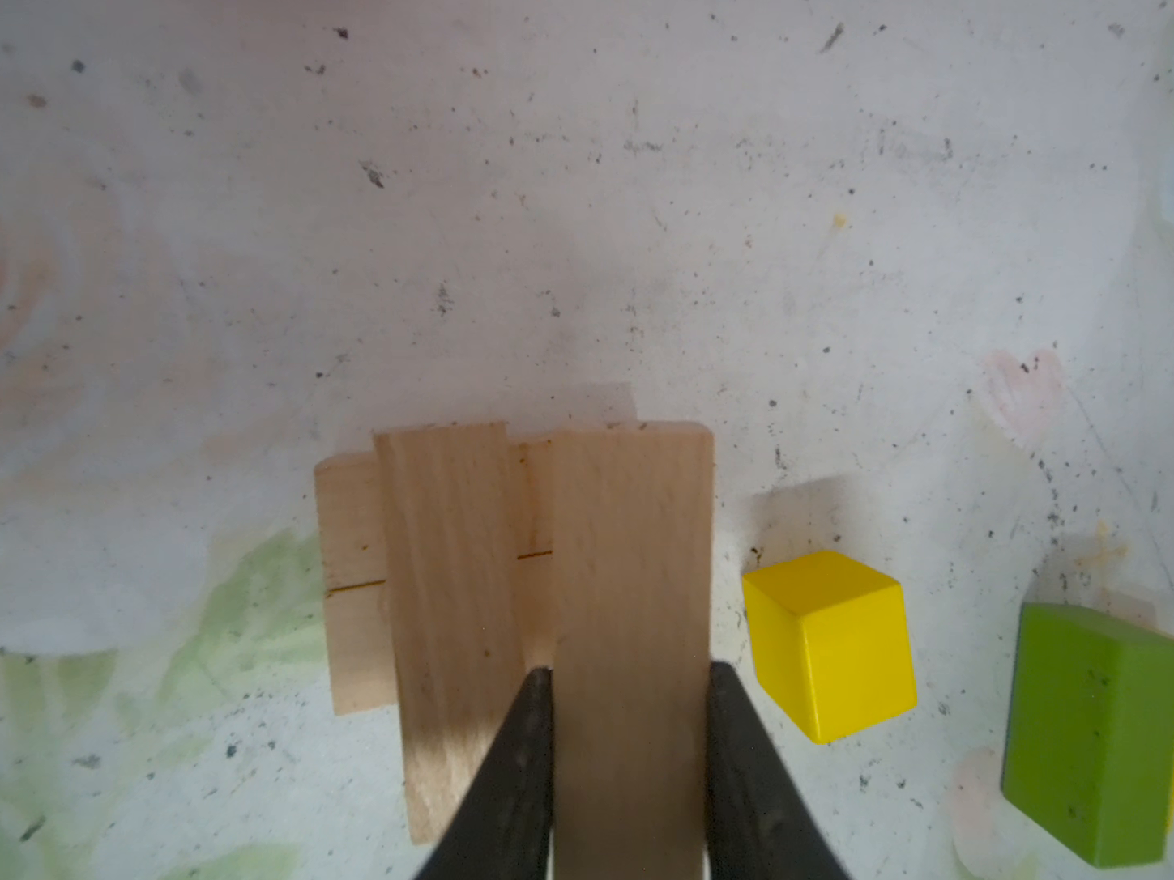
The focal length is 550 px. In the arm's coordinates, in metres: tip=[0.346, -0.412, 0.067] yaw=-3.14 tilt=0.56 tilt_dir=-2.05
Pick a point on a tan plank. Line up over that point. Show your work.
Tan plank: at (632, 563)
Going straight down, the gripper lands at: (628, 705)
Gap right in the image ≈ -0.003 m
Gap up in the image ≈ 0.026 m
Image right, in the arm's axes = (cos(yaw), sin(yaw)) = (cos(-3.14), sin(-3.14)) = (-1.000, -0.002)
Image up, in the arm's axes = (-sin(yaw), cos(yaw)) = (0.002, -1.000)
Move = gap right * image right + gap up * image up = -0.003 * (-1.000, -0.002) + 0.026 * (0.002, -1.000) = (0.003, -0.026) m
Goal = tip + move = (0.346, -0.412) + (0.003, -0.026) = (0.349, -0.438) m
Distance to move = sqrt(0.003^2 + (-0.026)^2) = 0.026 m
Lined up before the move (within 0.02 m)? 0.026 >= 0.02, so no
